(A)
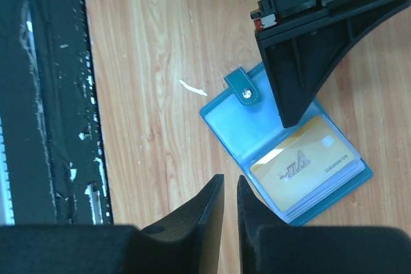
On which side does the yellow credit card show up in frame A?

right

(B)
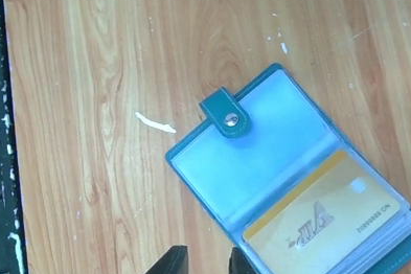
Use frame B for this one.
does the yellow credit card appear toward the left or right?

right

